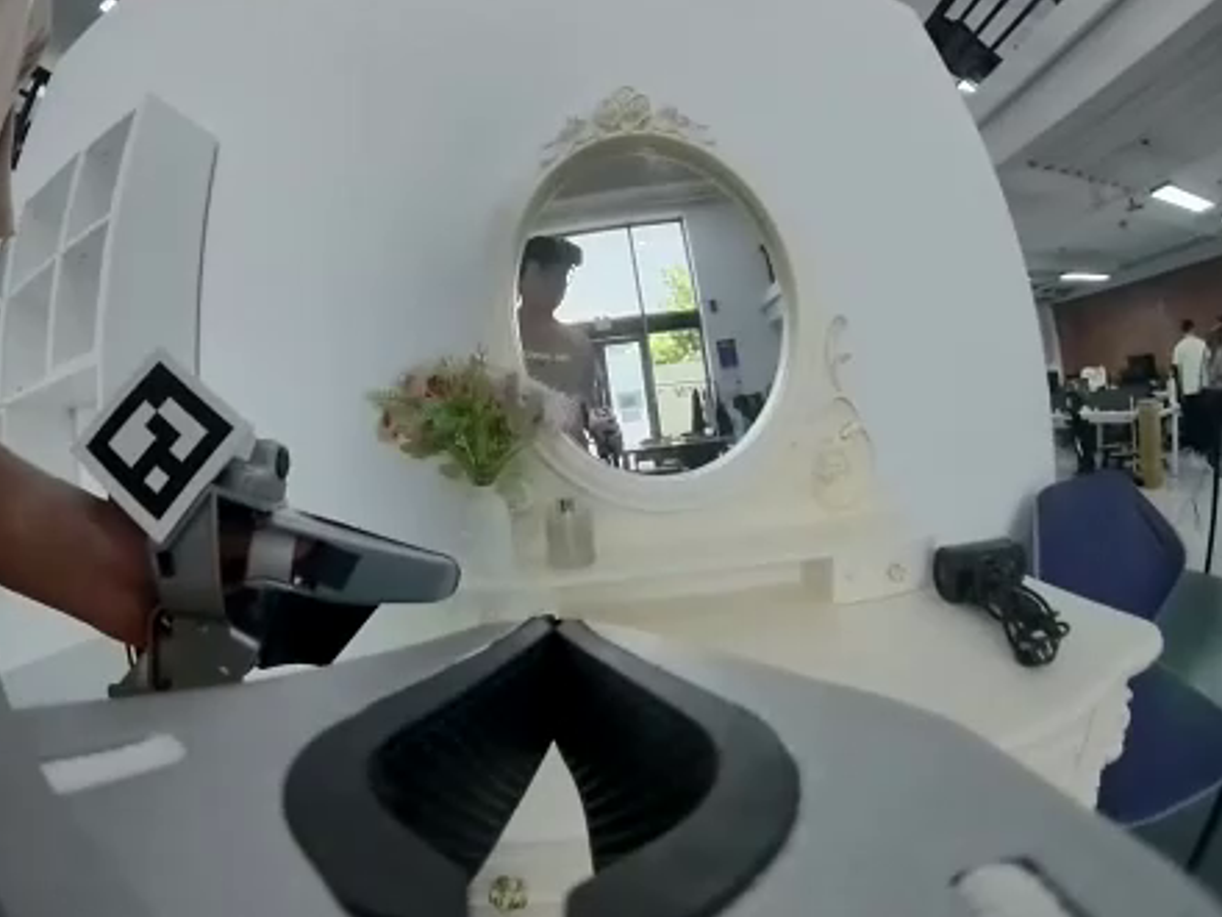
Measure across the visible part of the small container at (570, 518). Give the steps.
Actual size ≈ 9.9 cm
Edge pixels: (572, 498), (572, 568)
Size in pixels = 568 - 498 = 70 px
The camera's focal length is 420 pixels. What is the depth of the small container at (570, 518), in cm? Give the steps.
Distance from the camera = focal length × actual size / size in pixels = 420 × 9.9 / 70 = 59.4 cm
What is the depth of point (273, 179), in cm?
75.7
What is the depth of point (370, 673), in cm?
7.4
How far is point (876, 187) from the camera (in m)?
0.589
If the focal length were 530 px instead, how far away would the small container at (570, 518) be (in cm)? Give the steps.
Distance from the camera = focal length × actual size / size in pixels = 530 × 9.9 / 70 = 75.0 cm
